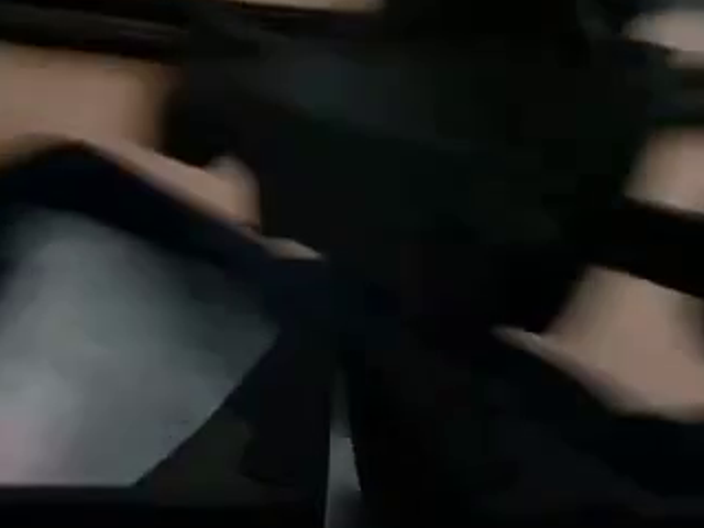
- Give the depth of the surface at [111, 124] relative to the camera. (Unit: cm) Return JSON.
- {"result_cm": 48.1}
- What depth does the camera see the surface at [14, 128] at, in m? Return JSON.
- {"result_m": 0.463}
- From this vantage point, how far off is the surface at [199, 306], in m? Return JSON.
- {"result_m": 0.335}
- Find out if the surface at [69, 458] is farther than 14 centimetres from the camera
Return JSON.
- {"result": true}
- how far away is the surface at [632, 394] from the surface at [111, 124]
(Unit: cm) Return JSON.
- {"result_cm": 36.7}
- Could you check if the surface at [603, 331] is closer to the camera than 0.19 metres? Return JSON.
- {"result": false}
